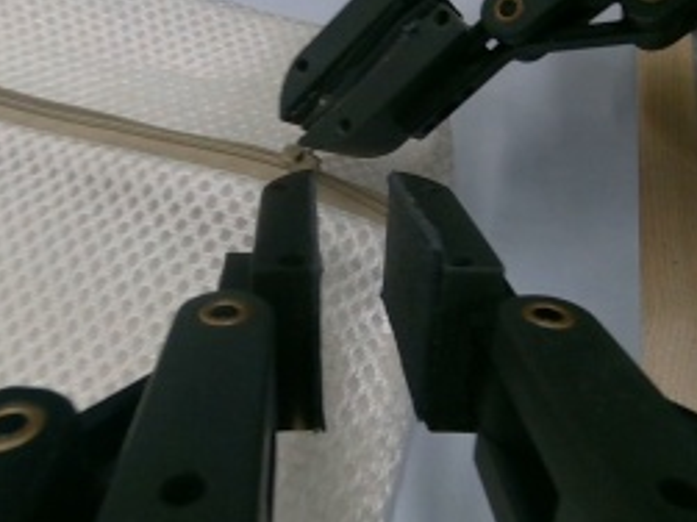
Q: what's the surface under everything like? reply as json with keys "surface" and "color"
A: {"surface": "flat tabletop or sheet", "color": "pale blue-grey"}
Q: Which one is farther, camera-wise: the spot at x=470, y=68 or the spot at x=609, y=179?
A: The spot at x=609, y=179
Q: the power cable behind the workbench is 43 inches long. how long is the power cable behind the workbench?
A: the power cable is 43 inches long.
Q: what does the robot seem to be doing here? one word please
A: unzipping
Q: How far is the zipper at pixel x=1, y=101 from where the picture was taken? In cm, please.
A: Approx. 14.7 cm
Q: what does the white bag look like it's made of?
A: white mesh fabric
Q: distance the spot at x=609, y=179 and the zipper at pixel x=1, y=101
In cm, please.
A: Approx. 17.2 cm
